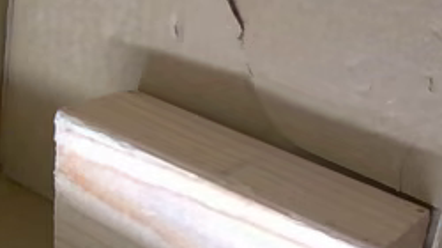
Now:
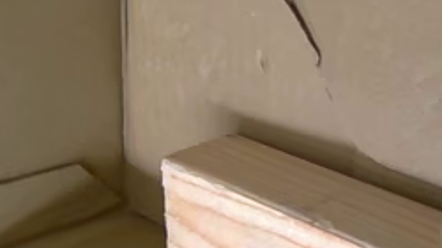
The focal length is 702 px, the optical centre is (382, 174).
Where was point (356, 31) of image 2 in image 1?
[283, 6]
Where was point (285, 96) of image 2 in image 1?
[198, 68]
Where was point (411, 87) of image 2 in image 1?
[336, 71]
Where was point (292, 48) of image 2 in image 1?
[211, 17]
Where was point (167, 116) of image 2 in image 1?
[58, 77]
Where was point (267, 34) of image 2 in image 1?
out of view
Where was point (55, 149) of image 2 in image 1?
out of view
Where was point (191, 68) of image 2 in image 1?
[92, 27]
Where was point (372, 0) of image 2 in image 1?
out of view
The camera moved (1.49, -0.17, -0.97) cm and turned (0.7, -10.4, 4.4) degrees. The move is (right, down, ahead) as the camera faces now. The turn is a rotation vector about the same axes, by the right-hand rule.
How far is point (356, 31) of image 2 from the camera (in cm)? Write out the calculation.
Same point in image 1: (283, 6)
Lens distortion: small
Corrected for the turn = (283, 6) rotated by (-0.7, 10.4, -4.4) degrees = (399, 20)
Disparity in x = 399 - 356 = 43 px
Pixels from centre = 399 - 382 = 17 px
Depth = (focal length · move right - pixels from centre · move ahead) / disparity = (702 · 1.49 - 17 · (-0.97)) / 43 = (1045.98 - (-16.49)) / 43 = 1062.47 / 43 = 24.7 cm
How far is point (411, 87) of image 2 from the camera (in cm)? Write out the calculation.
Same point in image 1: (336, 71)
Lens distortion: small
Corrected for the turn = (336, 71) rotated by (-0.7, 10.4, -4.4) degrees = (456, 78)
Disparity in x = 456 - 411 = 45 px
Pixels from centre = 456 - 382 = 74 px
Depth = (focal length · move right - pixels from centre · move ahead) / disparity = (702 · 1.49 - 74 · (-0.97)) / 45 = (1045.98 - (-71.78)) / 45 = 1117.76 / 45 = 24.8 cm
